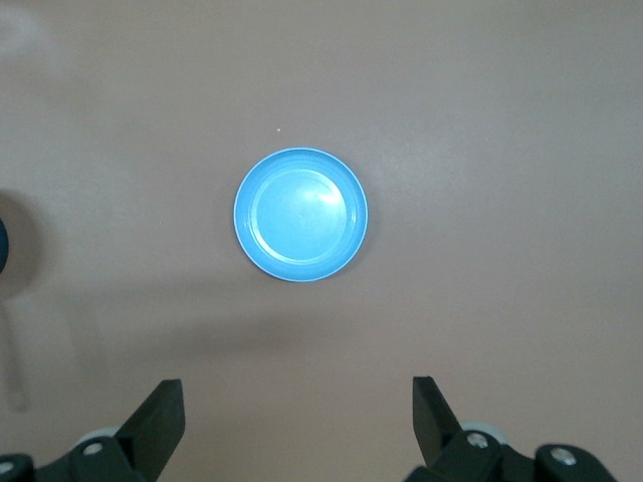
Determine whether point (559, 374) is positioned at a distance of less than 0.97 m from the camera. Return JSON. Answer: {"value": true}
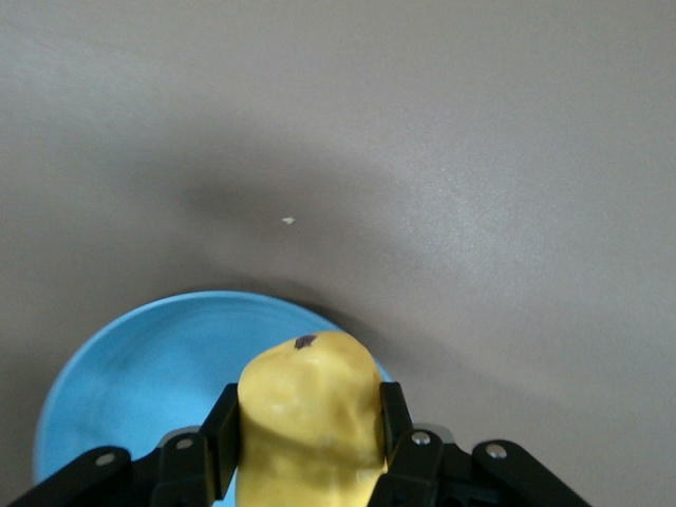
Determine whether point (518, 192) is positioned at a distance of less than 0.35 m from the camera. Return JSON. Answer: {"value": true}
